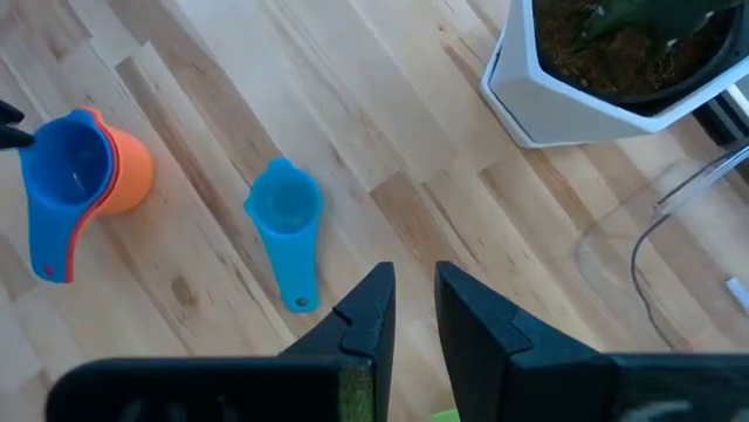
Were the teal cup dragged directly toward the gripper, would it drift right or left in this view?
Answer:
right
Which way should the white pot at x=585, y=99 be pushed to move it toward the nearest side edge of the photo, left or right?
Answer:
right
